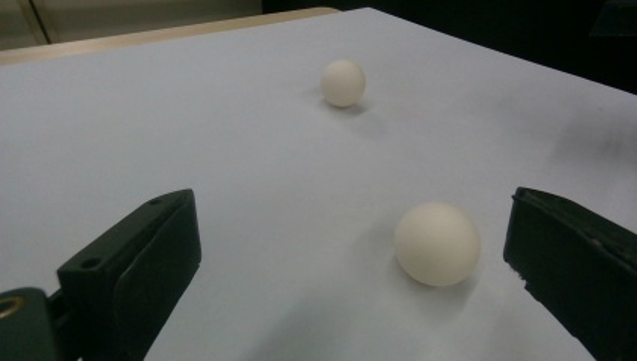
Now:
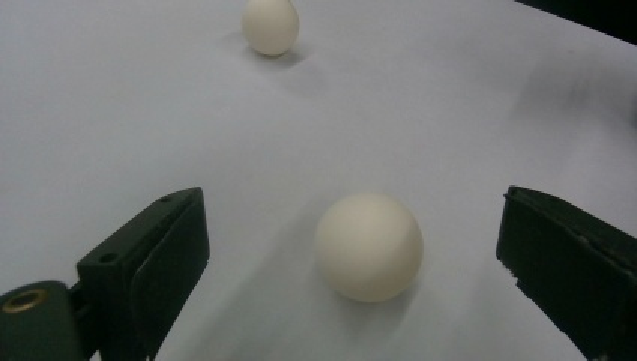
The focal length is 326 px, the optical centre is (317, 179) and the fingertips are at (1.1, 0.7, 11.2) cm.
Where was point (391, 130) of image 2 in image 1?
[444, 165]
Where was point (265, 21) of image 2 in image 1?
[340, 81]
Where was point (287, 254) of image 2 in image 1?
[367, 252]
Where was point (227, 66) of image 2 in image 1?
[307, 114]
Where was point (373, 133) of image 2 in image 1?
[429, 167]
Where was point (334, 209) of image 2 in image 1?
[410, 214]
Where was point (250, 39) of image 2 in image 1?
[325, 94]
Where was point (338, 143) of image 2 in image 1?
[401, 174]
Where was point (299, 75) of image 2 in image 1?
[365, 123]
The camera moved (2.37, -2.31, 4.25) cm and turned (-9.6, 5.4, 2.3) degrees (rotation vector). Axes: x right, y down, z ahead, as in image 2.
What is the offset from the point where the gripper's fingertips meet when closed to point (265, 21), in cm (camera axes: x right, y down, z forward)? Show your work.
In image 1: (340, 81)
Lens distortion: small
With the camera's turn undone = (340, 81) rotated by (9.6, -5.4, -2.3) degrees = (304, 18)
Shift in x = 304 - 265 = 39 px
Pixels from centre = 304 - 317 = -13 px
Depth = (focal length × move right - pixels from centre × move ahead) / shift = (326 × 2.37 - (-13) × 4.25) / 39 = (772.62 - (-55.25)) / 39 = 827.87 / 39 = 21.2 cm
Right of the camera = (x - centre x) × depth / focal length = (265 - 317) × 21.2 / 326 = -3.4 cm
Down from the camera = (y - centre y) × depth / focal length = (21 - 179) × 21.2 / 326 = -10.3 cm
Offset = (right, down, depth) - fingertips = (-3.4, -10.3, 21.2) - (1.1, 0.7, 11.2) = (-4.5, -11.0, 10.0) cm
Is that point where the fingertips would close? no
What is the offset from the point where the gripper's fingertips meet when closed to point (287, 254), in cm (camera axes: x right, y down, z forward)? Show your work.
In image 1: (367, 252)
Lens distortion: small
With the camera's turn undone = (367, 252) rotated by (9.6, -5.4, -2.3) degrees = (337, 194)
Shift in y = 194 - 254 = -60 px
Pixels from centre = 194 - 179 = 15 px
Depth = (focal length × move down - pixels from centre × move ahead) / shift = (326 × (-2.31) - 15 × 4.25) / (-60) = (-753.06 - 63.75) / (-60) = -816.81 / (-60) = 13.6 cm
Right of the camera = (x - centre x) × depth / focal length = (287 - 317) × 13.6 / 326 = -1.3 cm
Down from the camera = (y - centre y) × depth / focal length = (254 - 179) × 13.6 / 326 = 3.1 cm
Offset = (right, down, depth) - fingertips = (-1.3, 3.1, 13.6) - (1.1, 0.7, 11.2) = (-2.4, 2.4, 2.4) cm
Is that point where the fingertips would close? no
